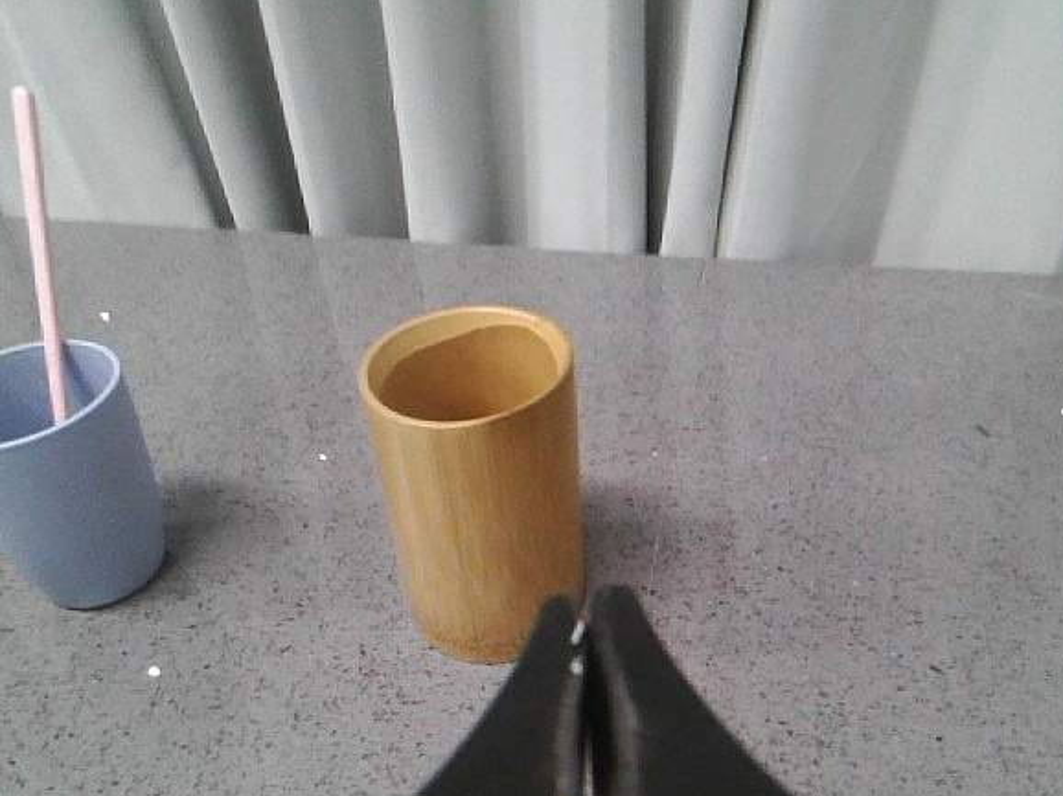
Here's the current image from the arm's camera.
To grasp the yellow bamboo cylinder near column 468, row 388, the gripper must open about 0.073 metres.
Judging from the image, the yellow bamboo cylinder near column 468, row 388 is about 0.146 metres long.
